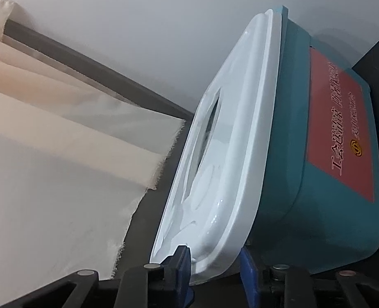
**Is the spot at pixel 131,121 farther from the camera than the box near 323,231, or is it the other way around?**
spot at pixel 131,121

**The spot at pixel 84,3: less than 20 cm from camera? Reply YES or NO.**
NO

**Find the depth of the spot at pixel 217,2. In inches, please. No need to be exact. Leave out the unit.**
15

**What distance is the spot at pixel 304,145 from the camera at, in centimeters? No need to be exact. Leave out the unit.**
21

